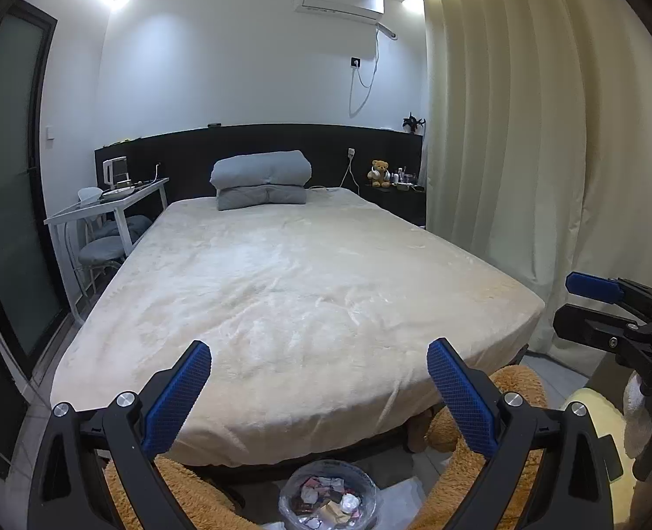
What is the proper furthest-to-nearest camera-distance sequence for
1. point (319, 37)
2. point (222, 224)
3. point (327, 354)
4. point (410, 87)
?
point (410, 87)
point (319, 37)
point (222, 224)
point (327, 354)

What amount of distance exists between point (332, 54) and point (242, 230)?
1893mm

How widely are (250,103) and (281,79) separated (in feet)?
1.107

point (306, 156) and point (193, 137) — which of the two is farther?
point (306, 156)

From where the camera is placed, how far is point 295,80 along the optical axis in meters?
1.913

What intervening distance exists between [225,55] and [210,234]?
1697 mm

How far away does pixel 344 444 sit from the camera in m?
0.506

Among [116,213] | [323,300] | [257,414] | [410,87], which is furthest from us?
[410,87]

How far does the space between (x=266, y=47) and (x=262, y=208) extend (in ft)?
4.927

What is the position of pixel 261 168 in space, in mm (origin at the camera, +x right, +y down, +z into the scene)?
(-431, -645, 1694)

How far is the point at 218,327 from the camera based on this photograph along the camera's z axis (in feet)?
1.943

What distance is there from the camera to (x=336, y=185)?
232.4cm

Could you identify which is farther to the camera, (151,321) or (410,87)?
(410,87)

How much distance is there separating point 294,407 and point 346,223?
1.070m

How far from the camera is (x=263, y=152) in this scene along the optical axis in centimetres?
203.2

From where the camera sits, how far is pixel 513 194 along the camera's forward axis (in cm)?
124.9

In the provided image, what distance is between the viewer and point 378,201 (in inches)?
90.65

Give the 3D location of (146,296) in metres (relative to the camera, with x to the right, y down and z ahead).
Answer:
(-0.534, 0.094, 0.675)

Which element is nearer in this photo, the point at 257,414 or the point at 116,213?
the point at 257,414

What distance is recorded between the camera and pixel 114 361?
0.422 meters

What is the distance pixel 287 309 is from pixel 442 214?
1.943 m

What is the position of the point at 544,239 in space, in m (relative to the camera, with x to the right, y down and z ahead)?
(1.111, -0.133, 1.038)

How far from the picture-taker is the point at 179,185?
75.17 inches
